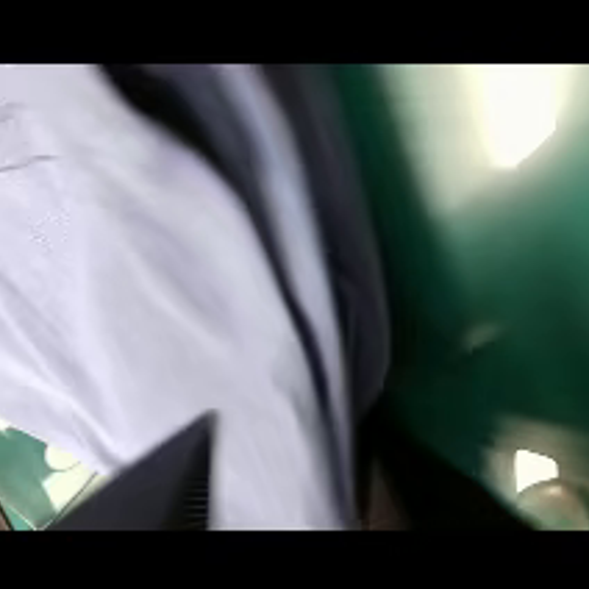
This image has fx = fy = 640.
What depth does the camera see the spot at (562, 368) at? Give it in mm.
111 millimeters from the camera.

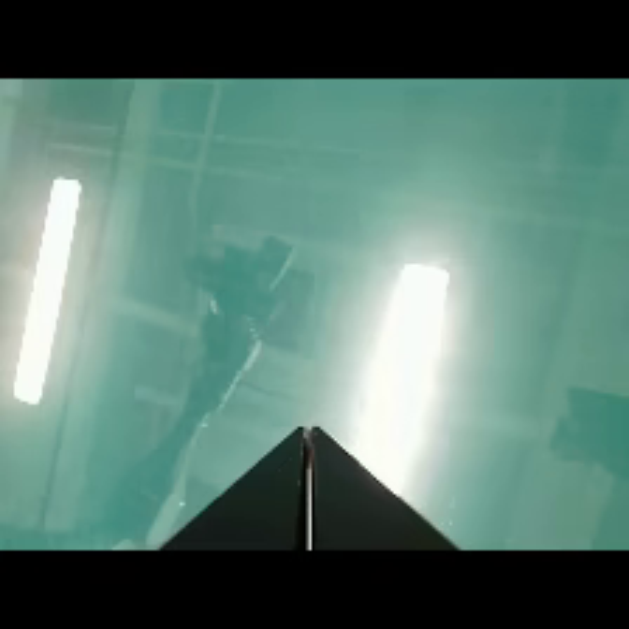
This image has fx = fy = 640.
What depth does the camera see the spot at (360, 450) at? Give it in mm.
384 millimeters from the camera.

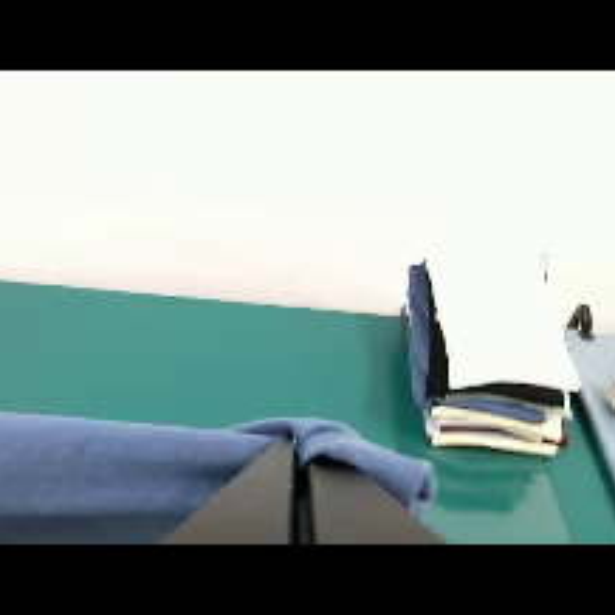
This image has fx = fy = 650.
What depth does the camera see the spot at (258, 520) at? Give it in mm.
109 millimeters from the camera.

